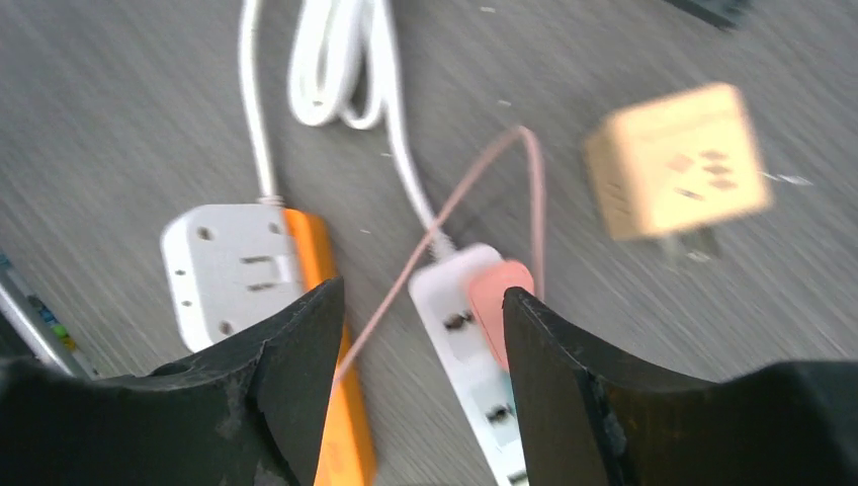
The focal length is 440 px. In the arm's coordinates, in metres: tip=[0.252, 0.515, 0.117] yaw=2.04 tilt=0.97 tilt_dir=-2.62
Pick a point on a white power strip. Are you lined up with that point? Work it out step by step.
White power strip: pixel (478, 377)
Going straight down, the gripper lands at: (435, 289)
Error right in the picture ≈ 0.021 m
Error up in the picture ≈ -0.043 m
Picture right, in the arm's axes = (cos(yaw), sin(yaw)) = (cos(2.04), sin(2.04)) = (-0.452, 0.892)
Picture up, in the arm's axes = (-sin(yaw), cos(yaw)) = (-0.892, -0.452)
Move = error right · picture right + error up · picture up = 0.021 · (-0.452, 0.892) + (-0.043) · (-0.892, -0.452) = (0.029, 0.038) m
Goal = tip + move = (0.252, 0.515) + (0.029, 0.038) = (0.281, 0.553) m
Length of the move = √(0.029² + 0.038²) = 0.048 m
Lined up (within 0.02 m)? 0.048 ≥ 0.02, so no
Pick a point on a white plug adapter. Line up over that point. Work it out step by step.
White plug adapter: pixel (228, 245)
Going straight down, the gripper lands at: (435, 289)
Error right in the picture ≈ -0.086 m
Error up in the picture ≈ 0.020 m
Picture right, in the arm's axes = (cos(yaw), sin(yaw)) = (cos(2.04), sin(2.04)) = (-0.452, 0.892)
Picture up, in the arm's axes = (-sin(yaw), cos(yaw)) = (-0.892, -0.452)
Move = error right · picture right + error up · picture up = -0.086 · (-0.452, 0.892) + 0.020 · (-0.892, -0.452) = (0.021, -0.086) m
Goal = tip + move = (0.252, 0.515) + (0.021, -0.086) = (0.273, 0.429) m
Length of the move = √(0.021² + (-0.086)²) = 0.089 m
Lined up to begin with (within 0.02 m)? 0.089 ≥ 0.02, so no
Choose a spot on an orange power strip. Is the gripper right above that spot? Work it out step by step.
Orange power strip: pixel (347, 456)
Going straight down, the gripper lands at: (435, 289)
Error right in the picture ≈ -0.044 m
Error up in the picture ≈ -0.083 m
Picture right, in the arm's axes = (cos(yaw), sin(yaw)) = (cos(2.04), sin(2.04)) = (-0.452, 0.892)
Picture up, in the arm's axes = (-sin(yaw), cos(yaw)) = (-0.892, -0.452)
Move = error right · picture right + error up · picture up = -0.044 · (-0.452, 0.892) + (-0.083) · (-0.892, -0.452) = (0.094, -0.002) m
Goal = tip + move = (0.252, 0.515) + (0.094, -0.002) = (0.346, 0.513) m
Length of the move = √(0.094² + (-0.002)²) = 0.094 m
Lined up (within 0.02 m)? 0.094 ≥ 0.02, so no
